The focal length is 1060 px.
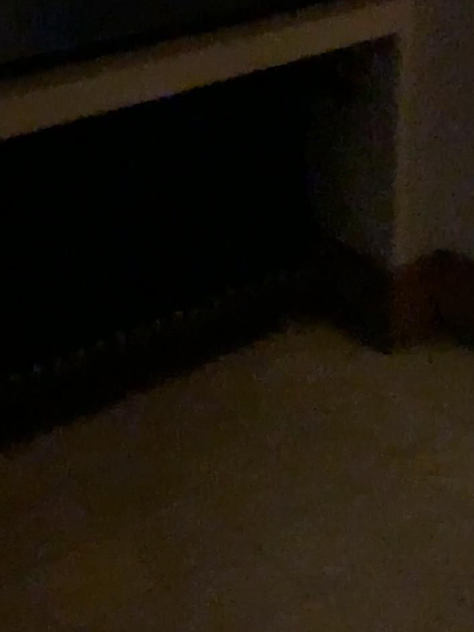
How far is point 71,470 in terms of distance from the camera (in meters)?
2.31

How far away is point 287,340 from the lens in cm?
273

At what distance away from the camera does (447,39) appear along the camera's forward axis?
240 cm

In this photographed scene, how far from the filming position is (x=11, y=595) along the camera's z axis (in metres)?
1.99

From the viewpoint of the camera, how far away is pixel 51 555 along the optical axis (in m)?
2.08

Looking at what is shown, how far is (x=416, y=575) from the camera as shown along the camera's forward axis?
6.41 ft

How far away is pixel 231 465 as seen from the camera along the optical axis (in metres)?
2.29

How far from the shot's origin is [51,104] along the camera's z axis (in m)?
1.89

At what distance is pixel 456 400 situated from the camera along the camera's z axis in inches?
96.2
